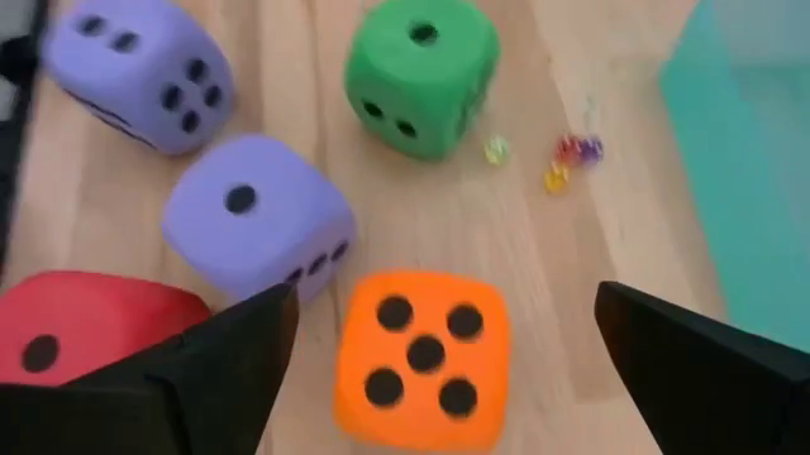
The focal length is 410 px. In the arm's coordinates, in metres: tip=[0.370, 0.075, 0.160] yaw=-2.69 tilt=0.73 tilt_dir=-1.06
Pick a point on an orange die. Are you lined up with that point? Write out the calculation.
Orange die: pixel (424, 360)
Spot straight below the gripper: (440, 336)
Gap right in the image ~ -0.007 m
Gap up in the image ~ -0.011 m
Image right, in the arm's axes = (cos(yaw), sin(yaw)) = (cos(-2.69), sin(-2.69)) = (-0.900, -0.436)
Image up, in the arm's axes = (-sin(yaw), cos(yaw)) = (0.436, -0.900)
Move = gap right * image right + gap up * image up = -0.007 * (-0.900, -0.436) + (-0.011) * (0.436, -0.900) = (0.002, 0.013) m
New position = tip + move = (0.370, 0.075) + (0.002, 0.013) = (0.372, 0.088) m
Length of the move = sqrt(0.002**2 + 0.013**2) = 0.013 m
Lined up (within 0.02 m)? 0.013 < 0.02, so yes
